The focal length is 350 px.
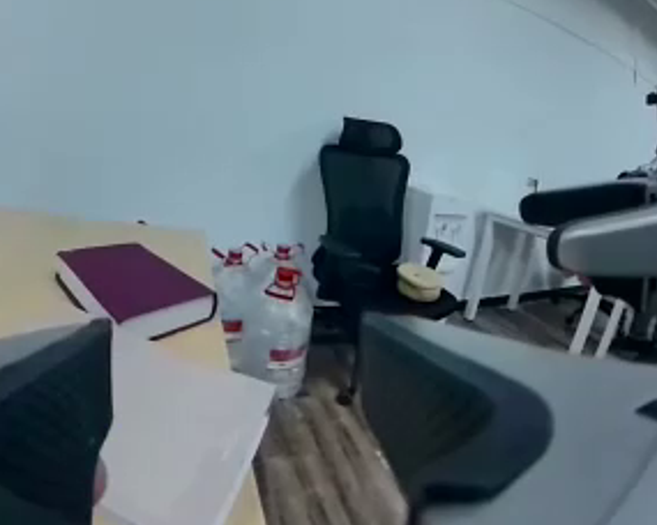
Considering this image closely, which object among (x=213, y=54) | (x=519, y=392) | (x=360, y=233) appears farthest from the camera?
(x=360, y=233)

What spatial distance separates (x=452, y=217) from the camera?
1.872m

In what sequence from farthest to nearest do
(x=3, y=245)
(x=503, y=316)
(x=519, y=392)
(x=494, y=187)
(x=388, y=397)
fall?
(x=503, y=316), (x=494, y=187), (x=3, y=245), (x=388, y=397), (x=519, y=392)

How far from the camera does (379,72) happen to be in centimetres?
171.0

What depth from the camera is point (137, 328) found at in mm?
380

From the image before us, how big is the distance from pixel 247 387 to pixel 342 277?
3.829 feet

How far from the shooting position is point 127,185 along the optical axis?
142.7 cm

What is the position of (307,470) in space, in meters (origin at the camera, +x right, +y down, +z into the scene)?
(-0.039, 0.690, 1.155)

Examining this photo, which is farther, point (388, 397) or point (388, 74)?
point (388, 74)

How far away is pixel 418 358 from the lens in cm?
8.0

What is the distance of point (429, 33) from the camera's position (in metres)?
1.751

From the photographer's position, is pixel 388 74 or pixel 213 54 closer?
pixel 213 54

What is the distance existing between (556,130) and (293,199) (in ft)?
7.095

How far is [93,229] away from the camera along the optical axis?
691 mm

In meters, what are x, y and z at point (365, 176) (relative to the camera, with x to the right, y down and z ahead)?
(0.189, -0.410, 1.697)

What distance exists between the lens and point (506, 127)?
2.215 metres

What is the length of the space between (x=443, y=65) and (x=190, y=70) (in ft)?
4.820

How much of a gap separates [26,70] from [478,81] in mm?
2568

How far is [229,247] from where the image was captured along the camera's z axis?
5.733ft

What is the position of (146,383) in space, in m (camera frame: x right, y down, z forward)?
(-0.157, 0.120, 0.298)

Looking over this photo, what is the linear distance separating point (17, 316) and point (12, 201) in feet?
4.777

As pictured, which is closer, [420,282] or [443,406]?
[443,406]

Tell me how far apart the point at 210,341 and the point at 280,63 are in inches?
58.36
